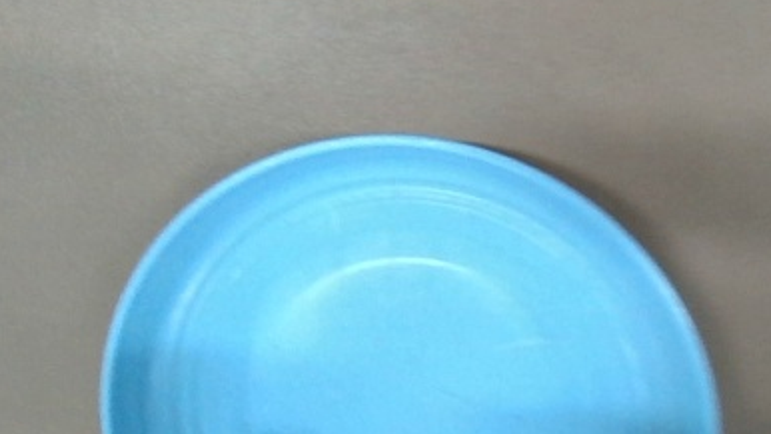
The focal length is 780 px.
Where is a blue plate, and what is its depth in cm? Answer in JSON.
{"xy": [396, 345], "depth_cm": 26.0}
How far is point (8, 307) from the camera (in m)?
0.27
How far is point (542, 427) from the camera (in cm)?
26.3
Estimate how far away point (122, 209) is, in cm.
25.9
